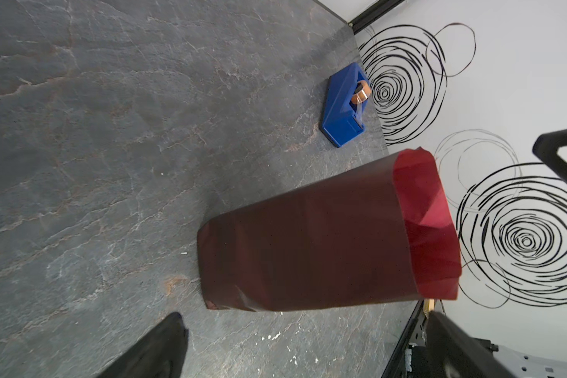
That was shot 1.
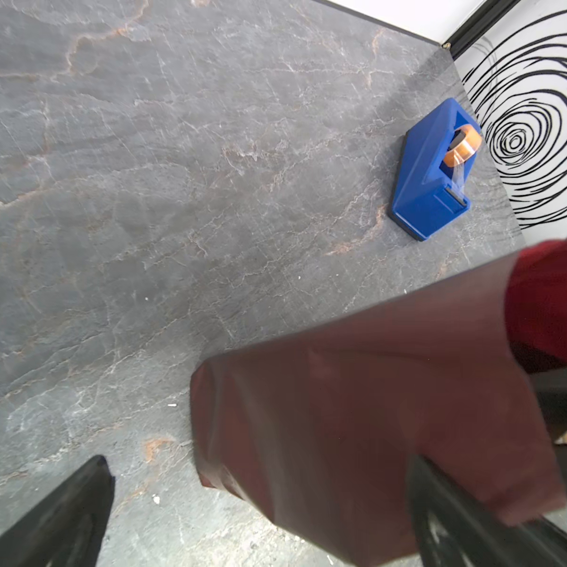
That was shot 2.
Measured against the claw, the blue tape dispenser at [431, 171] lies right.
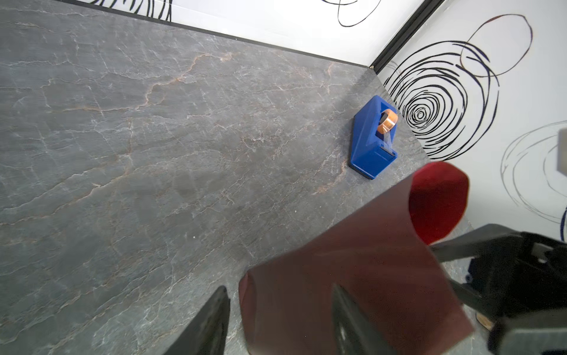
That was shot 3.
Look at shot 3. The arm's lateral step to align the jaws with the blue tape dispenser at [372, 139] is 17 cm right.
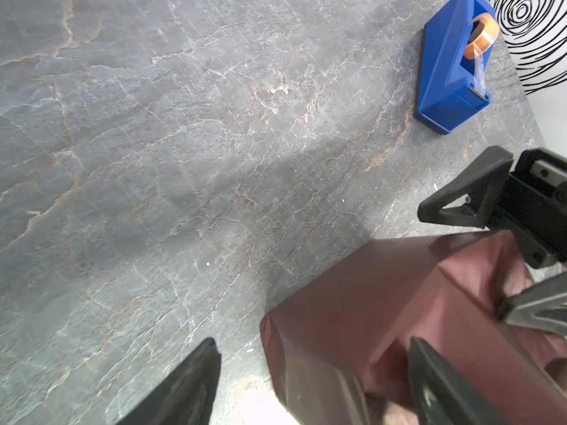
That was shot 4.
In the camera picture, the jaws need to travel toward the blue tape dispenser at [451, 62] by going up.
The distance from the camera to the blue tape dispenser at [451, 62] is 30 cm.
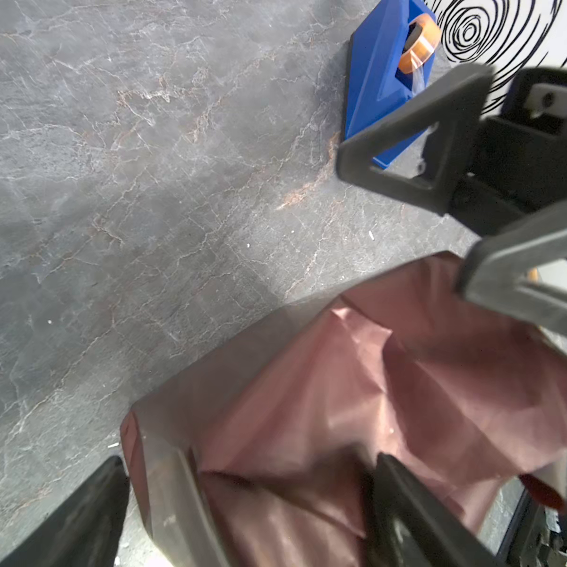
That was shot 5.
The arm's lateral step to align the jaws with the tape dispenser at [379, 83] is 12 cm right.
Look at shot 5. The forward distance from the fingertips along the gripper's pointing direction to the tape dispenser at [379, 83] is 28 cm.
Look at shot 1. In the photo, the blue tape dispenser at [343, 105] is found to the right of the gripper.
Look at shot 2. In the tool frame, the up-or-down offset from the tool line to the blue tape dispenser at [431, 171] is 4 cm up.
